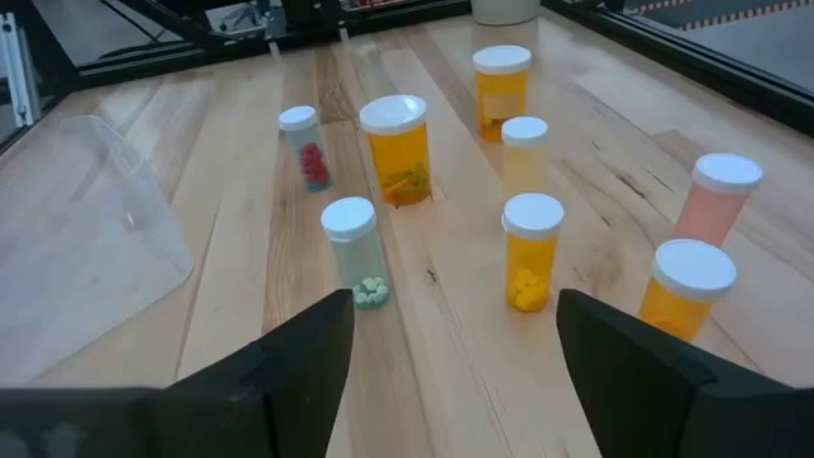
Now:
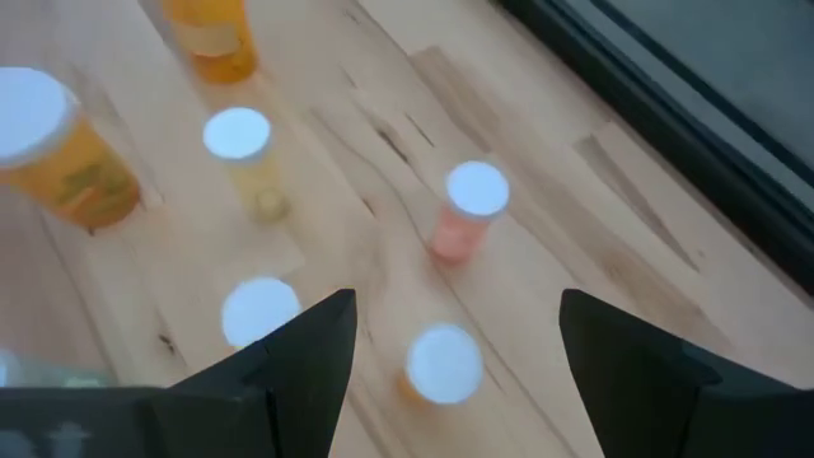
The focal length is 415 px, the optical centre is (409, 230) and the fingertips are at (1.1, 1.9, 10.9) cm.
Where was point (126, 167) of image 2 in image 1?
[428, 172]
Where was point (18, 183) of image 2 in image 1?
[381, 153]
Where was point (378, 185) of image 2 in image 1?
[616, 210]
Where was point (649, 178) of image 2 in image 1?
out of view
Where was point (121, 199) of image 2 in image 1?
[420, 189]
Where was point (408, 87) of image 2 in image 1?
[648, 153]
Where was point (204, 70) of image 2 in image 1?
[487, 134]
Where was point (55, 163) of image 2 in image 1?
[405, 142]
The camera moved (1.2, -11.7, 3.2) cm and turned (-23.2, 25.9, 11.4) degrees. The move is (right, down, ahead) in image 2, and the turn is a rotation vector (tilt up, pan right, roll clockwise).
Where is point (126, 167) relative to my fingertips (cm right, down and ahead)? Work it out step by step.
Match in image 1: (428, 172)
Lens distortion: small
Without the rotation = (428, 172) rotated by (23.2, -25.9, -11.4) degrees = (178, -21)
Disparity in y = -21 - 167 = -188 px
Pixels from centre = -21 - 230 = -251 px
Depth = (focal length * move down - pixels from centre * move ahead) / disparity = (415 * (-11.7) - (-251) * 3.2) / (-188) = (-4855.5 - (-803.2)) / (-188) = -4052.3 / (-188) = 21.6 cm
Right of the camera ≈ -14.9 cm
Down from the camera ≈ -3.4 cm
From the fingertips = (right, down, depth) - fingertips = (-14.9, -3.4, 21.6) - (1.1, 1.9, 10.9) = (-16.0, -5.3, 10.7) cm
Would the fingertips close on that exact spot? no
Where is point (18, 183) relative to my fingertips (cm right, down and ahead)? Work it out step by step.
Match in image 1: (381, 153)
Lens distortion: small
Without the rotation = (381, 153) rotated by (23.2, -25.9, -11.4) degrees = (98, -49)
Disparity in y = -49 - 183 = -232 px
Pixels from centre = -49 - 230 = -279 px
Depth = (focal length * move down - pixels from centre * move ahead) / disparity = (415 * (-11.7) - (-279) * 3.2) / (-232) = (-4855.5 - (-892.8)) / (-232) = -3962.7 / (-232) = 17.1 cm
Right of the camera ≈ -16.4 cm
Down from the camera ≈ -2.0 cm
From the fingertips = (right, down, depth) - fingertips = (-16.4, -2.0, 17.1) - (1.1, 1.9, 10.9) = (-17.5, -3.9, 6.2) cm
Would the fingertips close on that exact spot? no
